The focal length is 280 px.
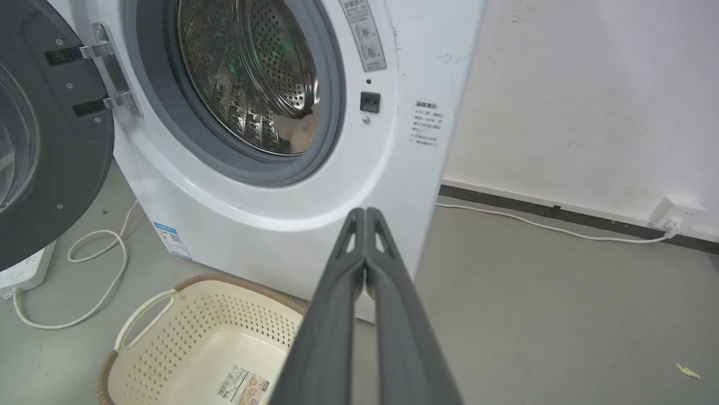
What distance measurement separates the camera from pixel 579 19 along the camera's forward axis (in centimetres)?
59.3

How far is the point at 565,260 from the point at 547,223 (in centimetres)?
14.1

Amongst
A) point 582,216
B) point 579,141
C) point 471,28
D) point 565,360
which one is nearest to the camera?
point 471,28

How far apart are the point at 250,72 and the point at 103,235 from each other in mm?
665

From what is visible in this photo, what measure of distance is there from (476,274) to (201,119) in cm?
72.2

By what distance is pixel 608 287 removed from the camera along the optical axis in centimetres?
68.3

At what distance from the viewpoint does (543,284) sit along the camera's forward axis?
695 millimetres

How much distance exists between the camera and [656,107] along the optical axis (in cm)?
63.1

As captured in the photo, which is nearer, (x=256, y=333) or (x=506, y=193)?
(x=256, y=333)

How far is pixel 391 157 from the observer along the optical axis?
32.8 centimetres

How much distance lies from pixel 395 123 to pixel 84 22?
477mm

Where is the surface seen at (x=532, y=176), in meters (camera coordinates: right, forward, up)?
(0.531, 0.825, 0.068)

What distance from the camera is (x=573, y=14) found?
592mm

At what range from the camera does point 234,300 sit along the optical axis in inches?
20.88

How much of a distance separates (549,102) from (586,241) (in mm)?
435

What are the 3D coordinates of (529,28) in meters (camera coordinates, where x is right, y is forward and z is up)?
(0.408, 0.634, 0.403)

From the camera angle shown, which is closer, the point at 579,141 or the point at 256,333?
the point at 256,333

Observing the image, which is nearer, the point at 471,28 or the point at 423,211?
the point at 471,28

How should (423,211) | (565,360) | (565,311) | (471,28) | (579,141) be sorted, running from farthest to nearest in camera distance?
(579,141), (565,311), (565,360), (423,211), (471,28)

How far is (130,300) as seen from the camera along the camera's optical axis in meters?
0.639

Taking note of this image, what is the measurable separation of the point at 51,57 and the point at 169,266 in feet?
1.722

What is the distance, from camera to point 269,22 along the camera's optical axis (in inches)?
25.54

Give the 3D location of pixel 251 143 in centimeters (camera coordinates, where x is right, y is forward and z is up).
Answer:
(-21.3, 55.2, 11.3)
